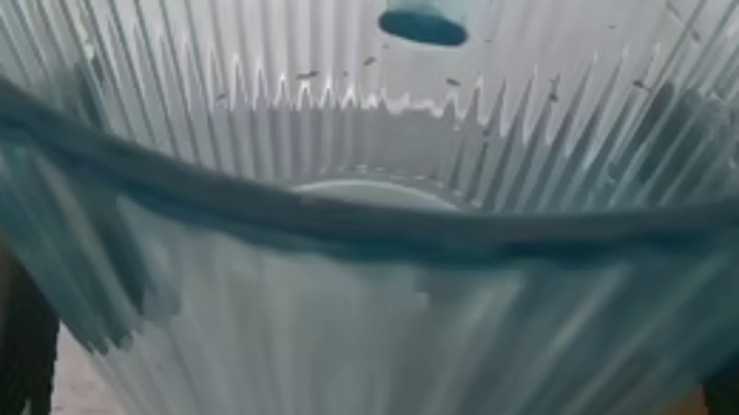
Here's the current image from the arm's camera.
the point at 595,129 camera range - 14.3 cm
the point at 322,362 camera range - 6.7 cm
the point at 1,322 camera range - 8.3 cm
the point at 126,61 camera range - 12.8 cm
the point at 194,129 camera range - 14.7 cm
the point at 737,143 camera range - 11.5 cm
